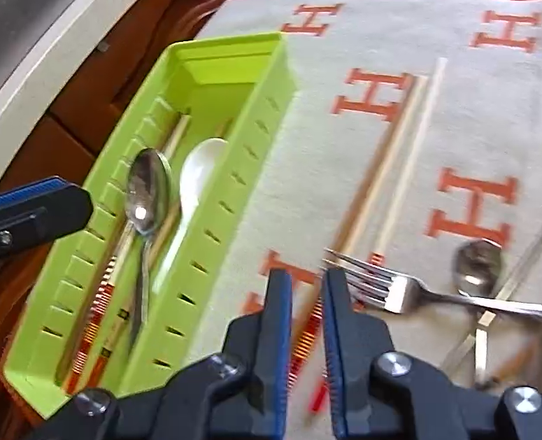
Could you estimate how far point (229, 228) is from the camera?
In this image, the depth of point (229, 228) is roughly 27.0 cm.
Measured from the camera, is point (173, 273) farther than point (485, 247)?
yes
Of point (343, 210) and point (378, 288), which one is farther from the camera?
As for point (378, 288) and point (343, 210), the farther away is point (343, 210).
Next, the distance between point (139, 320) and point (485, 247).
Measured point to point, point (139, 320) and point (485, 247) are 21.7 cm apart.
